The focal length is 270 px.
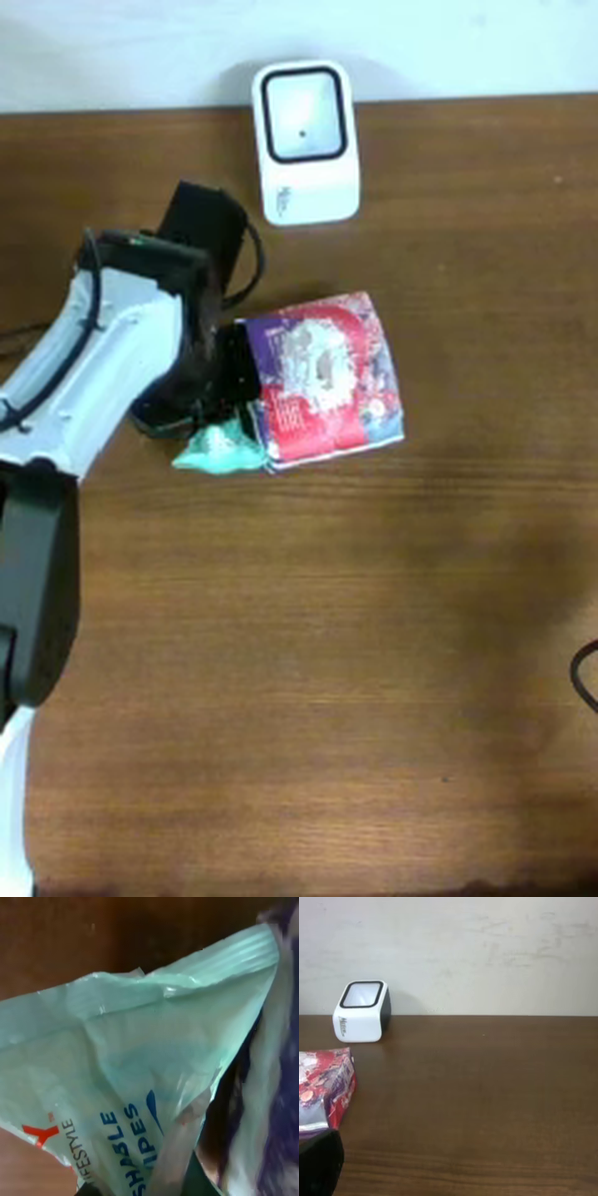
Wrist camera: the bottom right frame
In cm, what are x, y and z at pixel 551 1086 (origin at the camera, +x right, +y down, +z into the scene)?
(15.1, 5.9, 38.3)

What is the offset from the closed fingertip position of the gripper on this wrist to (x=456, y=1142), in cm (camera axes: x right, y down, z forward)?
(0.1, 7.6, 21.6)

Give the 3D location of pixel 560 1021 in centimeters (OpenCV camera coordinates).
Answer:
(24.7, -5.6, 57.5)

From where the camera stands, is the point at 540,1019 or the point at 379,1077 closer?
the point at 379,1077

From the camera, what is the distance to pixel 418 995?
0.629 meters

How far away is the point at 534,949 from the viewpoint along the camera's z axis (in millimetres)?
542

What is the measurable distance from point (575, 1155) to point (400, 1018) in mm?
468

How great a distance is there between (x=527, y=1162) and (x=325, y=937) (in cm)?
58.4

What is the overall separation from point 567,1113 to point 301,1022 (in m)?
0.597

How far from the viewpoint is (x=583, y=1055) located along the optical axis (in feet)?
1.470

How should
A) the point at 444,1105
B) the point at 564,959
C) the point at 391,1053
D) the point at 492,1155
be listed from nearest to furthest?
the point at 492,1155 < the point at 444,1105 < the point at 391,1053 < the point at 564,959

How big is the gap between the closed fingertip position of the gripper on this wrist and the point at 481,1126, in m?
0.243

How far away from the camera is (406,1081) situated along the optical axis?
1.378ft

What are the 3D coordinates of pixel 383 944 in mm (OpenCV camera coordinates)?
(-137, -216, 583)

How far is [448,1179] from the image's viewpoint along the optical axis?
0.270 m

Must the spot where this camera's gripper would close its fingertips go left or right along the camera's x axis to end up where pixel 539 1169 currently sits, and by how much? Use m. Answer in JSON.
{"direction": "right", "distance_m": 0.086}

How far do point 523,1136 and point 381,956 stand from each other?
18.73 inches

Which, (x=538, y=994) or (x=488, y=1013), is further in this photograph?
(x=488, y=1013)

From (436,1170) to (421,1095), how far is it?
0.126 metres

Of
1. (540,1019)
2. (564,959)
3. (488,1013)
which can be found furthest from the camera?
(488,1013)

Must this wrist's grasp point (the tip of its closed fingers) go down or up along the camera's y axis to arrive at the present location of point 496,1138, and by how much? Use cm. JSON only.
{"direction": "down", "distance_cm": 7.3}

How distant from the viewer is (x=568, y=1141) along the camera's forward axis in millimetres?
295

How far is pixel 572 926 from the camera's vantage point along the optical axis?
509 millimetres

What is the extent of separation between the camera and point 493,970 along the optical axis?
0.576 metres

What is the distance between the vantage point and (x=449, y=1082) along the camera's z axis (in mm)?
410

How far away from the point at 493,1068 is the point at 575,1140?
17.2cm

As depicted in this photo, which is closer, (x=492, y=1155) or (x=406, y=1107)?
(x=492, y=1155)
